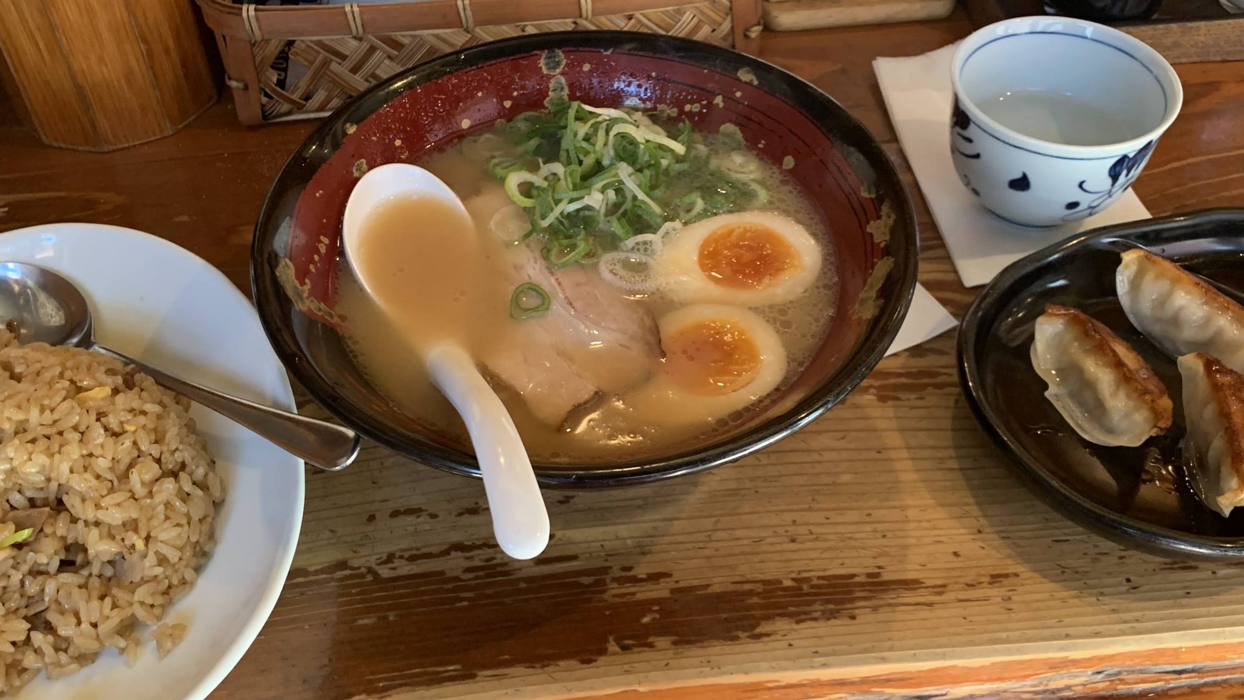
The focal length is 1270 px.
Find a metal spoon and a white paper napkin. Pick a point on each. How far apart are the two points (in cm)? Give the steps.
Metal spoon: at (71, 325), depth ≈ 39.9 cm
White paper napkin: at (947, 192), depth ≈ 47.1 cm
Gap in the image plane ≈ 30.1 cm
Depth gap = 47.1 - 39.9 = 7.2 cm
Distance = √(gap in the image plane² + depth gap²) = √(30.1² + 7.2²) = 30.9 cm
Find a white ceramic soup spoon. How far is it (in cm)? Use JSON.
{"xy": [435, 327], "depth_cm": 39.9}
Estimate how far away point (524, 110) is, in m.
0.446
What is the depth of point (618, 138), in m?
0.432
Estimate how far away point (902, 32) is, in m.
0.546
